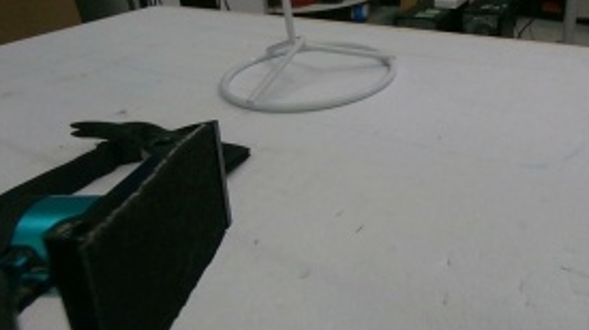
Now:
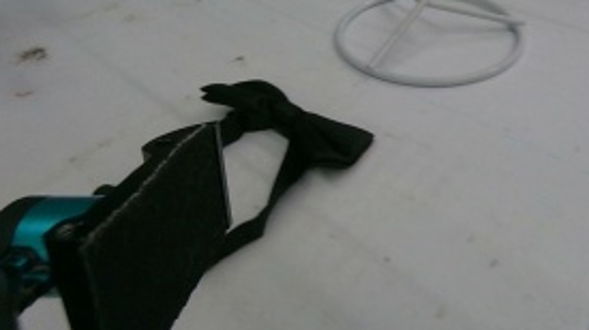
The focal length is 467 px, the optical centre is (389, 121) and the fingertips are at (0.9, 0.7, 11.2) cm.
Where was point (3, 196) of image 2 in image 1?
out of view
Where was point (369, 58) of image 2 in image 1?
[248, 95]
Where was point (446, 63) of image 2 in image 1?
[323, 92]
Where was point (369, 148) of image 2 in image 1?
[246, 160]
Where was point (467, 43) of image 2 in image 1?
[344, 78]
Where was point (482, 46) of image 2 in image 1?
[358, 78]
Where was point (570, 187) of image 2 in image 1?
[434, 165]
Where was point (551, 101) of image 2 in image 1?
[419, 108]
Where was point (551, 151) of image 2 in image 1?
[417, 142]
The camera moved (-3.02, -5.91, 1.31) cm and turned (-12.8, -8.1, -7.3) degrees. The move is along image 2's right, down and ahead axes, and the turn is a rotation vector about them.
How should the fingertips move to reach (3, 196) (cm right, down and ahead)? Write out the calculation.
Match in image 1: out of view, so can't triangulate
Depth ≈ 23.1 cm
Right of the camera ≈ -19.3 cm
Down from the camera ≈ 3.7 cm
From the fingertips = (right, down, depth) - fingertips = (-19.3, 3.7, 23.1) - (0.9, 0.7, 11.2) = (-20.2, 3.0, 11.9) cm
Between the fingers? no
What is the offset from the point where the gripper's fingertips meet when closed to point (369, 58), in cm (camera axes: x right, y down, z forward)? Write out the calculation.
Match in image 1: (248, 95)
Lens distortion: small
With the camera's turn undone = (248, 95) rotated by (12.8, 8.1, 7.3) degrees = (324, -24)
Disparity in y = -24 - 58 = -82 px
Pixels from centre = -24 - 121 = -145 px
Depth = (focal length * move down - pixels from centre * move ahead) / disparity = (467 * (-5.91) - (-145) * 1.31) / (-82) = (-2759.97 - (-189.95)) / (-82) = -2570.02 / (-82) = 31.3 cm
Right of the camera = (x - centre x) * depth / focal length = (369 - 389) * 31.3 / 467 = -1.3 cm
Down from the camera = (y - centre y) * depth / focal length = (58 - 121) * 31.3 / 467 = -4.2 cm
From the fingertips = (right, down, depth) - fingertips = (-1.3, -4.2, 31.3) - (0.9, 0.7, 11.2) = (-2.2, -4.9, 20.1) cm
Between the fingers? no
